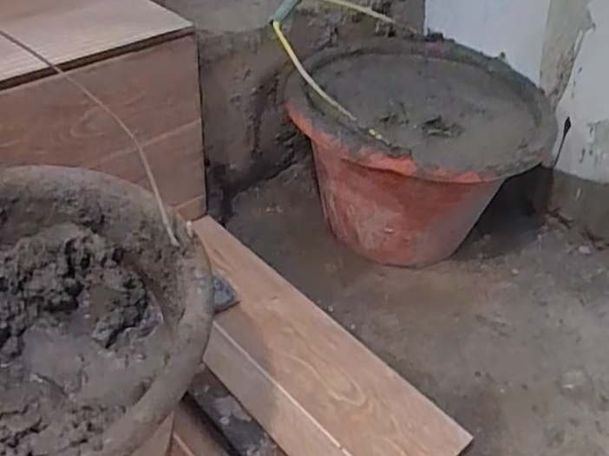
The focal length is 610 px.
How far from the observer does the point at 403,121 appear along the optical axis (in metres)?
0.662

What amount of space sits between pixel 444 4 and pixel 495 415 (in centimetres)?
51.6

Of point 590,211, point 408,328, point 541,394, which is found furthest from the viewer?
point 590,211

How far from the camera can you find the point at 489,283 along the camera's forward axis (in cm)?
74.5

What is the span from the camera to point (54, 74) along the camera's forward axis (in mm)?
525

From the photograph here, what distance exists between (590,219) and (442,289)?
22.3 centimetres

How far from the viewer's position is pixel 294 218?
0.829 m

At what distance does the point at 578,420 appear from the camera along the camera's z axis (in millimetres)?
604

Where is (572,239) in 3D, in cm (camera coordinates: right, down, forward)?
(35.3, 1.5, 80.7)

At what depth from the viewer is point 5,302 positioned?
1.576 ft

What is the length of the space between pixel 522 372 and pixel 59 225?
0.481m

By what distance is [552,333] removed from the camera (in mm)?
692

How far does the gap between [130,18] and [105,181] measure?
21.3 cm

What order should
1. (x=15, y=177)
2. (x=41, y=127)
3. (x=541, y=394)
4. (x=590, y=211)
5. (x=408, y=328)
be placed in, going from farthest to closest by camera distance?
(x=590, y=211), (x=408, y=328), (x=541, y=394), (x=41, y=127), (x=15, y=177)

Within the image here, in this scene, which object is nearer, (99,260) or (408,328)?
(99,260)

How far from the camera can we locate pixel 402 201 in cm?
65.9

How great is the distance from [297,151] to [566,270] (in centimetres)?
38.7

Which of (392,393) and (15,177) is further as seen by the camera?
(392,393)

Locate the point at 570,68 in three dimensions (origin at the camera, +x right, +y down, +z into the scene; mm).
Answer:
(306, -183, 708)

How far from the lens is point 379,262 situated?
760 millimetres

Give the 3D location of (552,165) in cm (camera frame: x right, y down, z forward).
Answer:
(31.8, -8.1, 78.8)

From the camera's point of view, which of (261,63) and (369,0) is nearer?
(261,63)

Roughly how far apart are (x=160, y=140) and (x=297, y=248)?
8.51 inches
